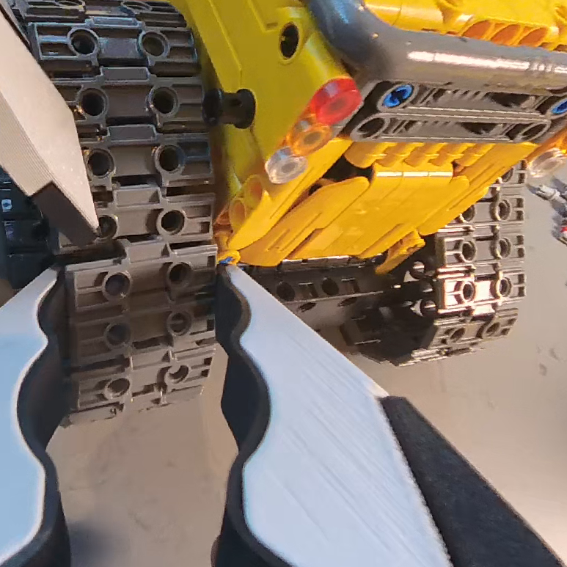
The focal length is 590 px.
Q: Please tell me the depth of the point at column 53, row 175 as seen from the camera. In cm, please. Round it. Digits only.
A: 11
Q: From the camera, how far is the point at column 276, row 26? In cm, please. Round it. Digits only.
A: 12
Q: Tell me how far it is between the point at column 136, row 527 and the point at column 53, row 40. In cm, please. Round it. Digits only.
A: 12
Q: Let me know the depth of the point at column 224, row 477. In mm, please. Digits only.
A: 174
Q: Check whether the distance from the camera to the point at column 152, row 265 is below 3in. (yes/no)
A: No
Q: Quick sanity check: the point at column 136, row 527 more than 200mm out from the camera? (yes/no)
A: No
